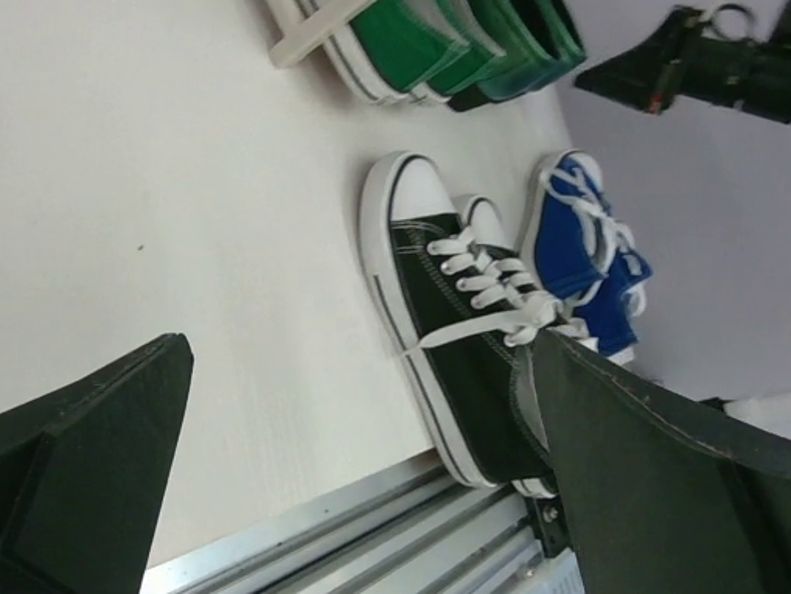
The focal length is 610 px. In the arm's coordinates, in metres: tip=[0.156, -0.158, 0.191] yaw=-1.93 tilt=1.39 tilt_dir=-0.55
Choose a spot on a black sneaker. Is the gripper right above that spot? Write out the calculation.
Black sneaker: pixel (460, 331)
Going straight down, the gripper lands at: (68, 437)
Error right in the image: about 0.227 m
Error up in the image: about 0.093 m
Image right, in the arm's axes = (cos(yaw), sin(yaw)) = (cos(-1.93), sin(-1.93)) = (-0.352, -0.936)
Image up, in the arm's axes = (-sin(yaw), cos(yaw)) = (0.936, -0.352)
Move = error right * image right + error up * image up = 0.227 * (-0.352, -0.936) + 0.093 * (0.936, -0.352) = (0.007, -0.245) m
New position = tip + move = (0.156, -0.158) + (0.007, -0.245) = (0.163, -0.403) m
Length of the move = sqrt(0.007^2 + (-0.245)^2) = 0.245 m
Lined up (within 0.02 m)? 0.245 >= 0.02, so no
